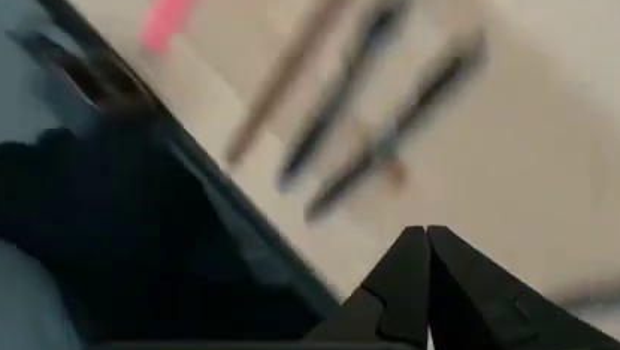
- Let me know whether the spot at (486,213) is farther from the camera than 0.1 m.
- Yes
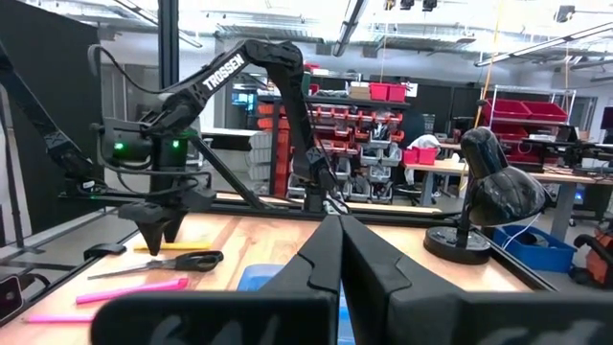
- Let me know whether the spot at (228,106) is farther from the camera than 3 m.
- Yes
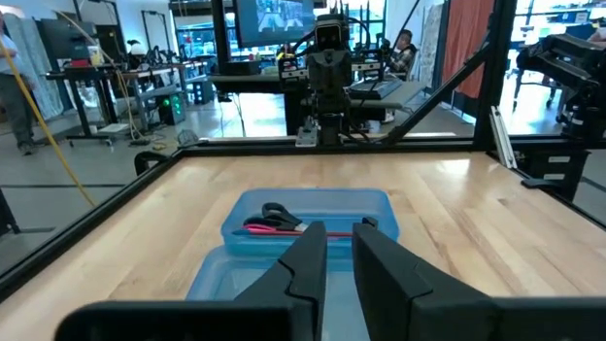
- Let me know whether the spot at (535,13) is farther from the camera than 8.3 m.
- No
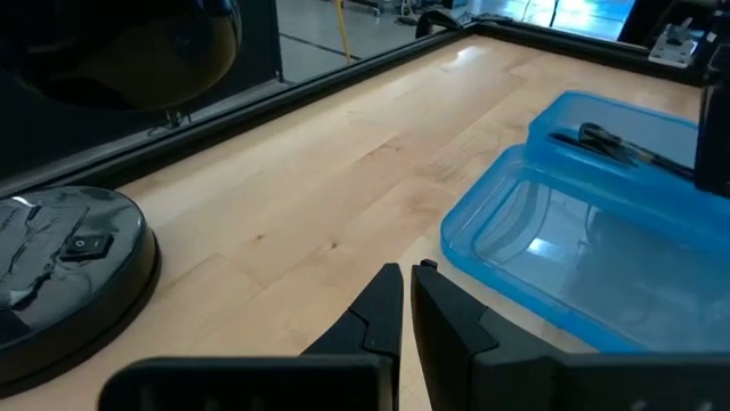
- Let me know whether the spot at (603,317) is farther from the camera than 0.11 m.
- Yes
